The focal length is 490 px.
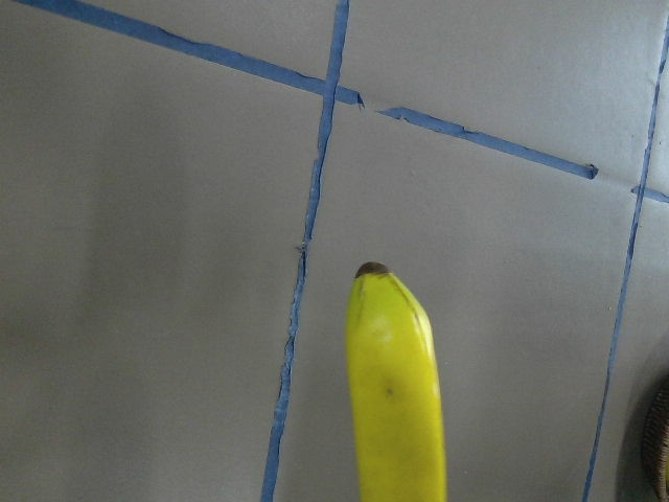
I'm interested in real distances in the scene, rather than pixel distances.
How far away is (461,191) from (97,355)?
0.290 metres

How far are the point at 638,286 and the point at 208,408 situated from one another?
48.8cm

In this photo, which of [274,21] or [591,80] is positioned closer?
[274,21]

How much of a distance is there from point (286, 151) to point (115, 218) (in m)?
0.113

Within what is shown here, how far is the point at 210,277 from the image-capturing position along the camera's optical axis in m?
0.304

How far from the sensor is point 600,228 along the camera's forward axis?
0.500 m

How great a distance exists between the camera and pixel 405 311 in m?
0.136

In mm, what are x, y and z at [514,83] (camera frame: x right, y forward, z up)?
(154, 416, 146)

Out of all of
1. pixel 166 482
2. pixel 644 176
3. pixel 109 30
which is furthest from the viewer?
pixel 644 176

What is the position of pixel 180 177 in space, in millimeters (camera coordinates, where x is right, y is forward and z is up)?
(-92, 289, 45)

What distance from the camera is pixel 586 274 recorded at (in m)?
0.498

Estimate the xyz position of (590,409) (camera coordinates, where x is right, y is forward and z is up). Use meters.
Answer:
(0.277, 0.528, -0.169)

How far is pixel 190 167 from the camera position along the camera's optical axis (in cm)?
29.1

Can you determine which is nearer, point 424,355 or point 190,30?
point 424,355

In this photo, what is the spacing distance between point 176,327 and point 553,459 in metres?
0.420

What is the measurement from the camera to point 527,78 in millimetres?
423

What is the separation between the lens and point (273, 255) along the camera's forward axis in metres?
0.324

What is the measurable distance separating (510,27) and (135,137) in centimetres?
31.6

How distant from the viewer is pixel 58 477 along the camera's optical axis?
273 mm

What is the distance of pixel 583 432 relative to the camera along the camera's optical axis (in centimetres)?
52.7

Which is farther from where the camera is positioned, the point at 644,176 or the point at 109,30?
the point at 644,176

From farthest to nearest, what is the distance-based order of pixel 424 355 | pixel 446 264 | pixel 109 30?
pixel 446 264, pixel 109 30, pixel 424 355
